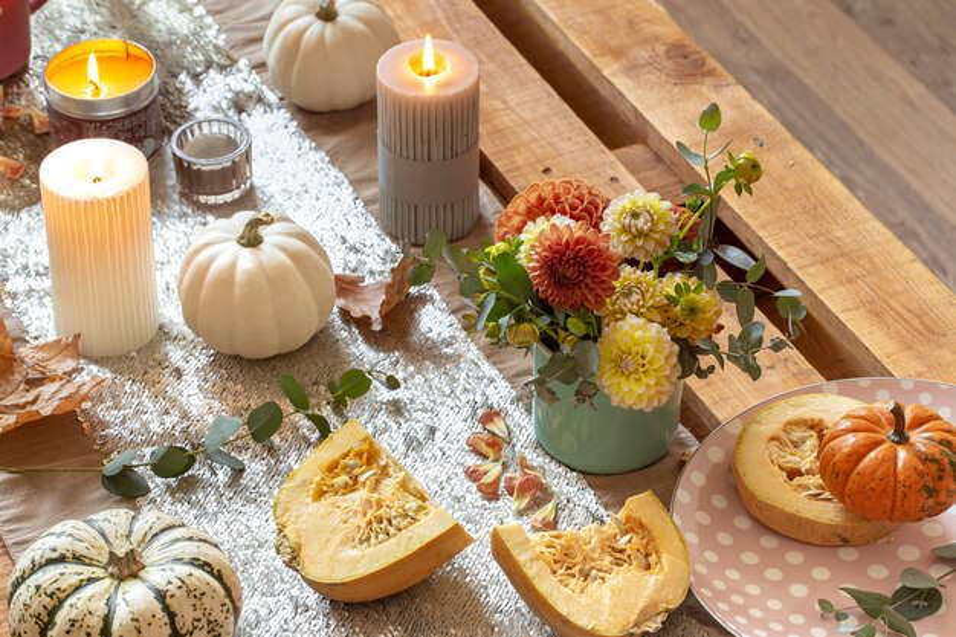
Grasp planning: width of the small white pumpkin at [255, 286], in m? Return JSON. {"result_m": 0.11}
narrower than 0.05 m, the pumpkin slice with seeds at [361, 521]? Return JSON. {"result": false}
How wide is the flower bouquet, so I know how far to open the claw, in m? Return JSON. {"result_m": 0.24}
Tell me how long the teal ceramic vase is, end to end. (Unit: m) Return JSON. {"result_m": 0.09}
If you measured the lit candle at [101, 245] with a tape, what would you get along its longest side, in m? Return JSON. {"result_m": 0.15}
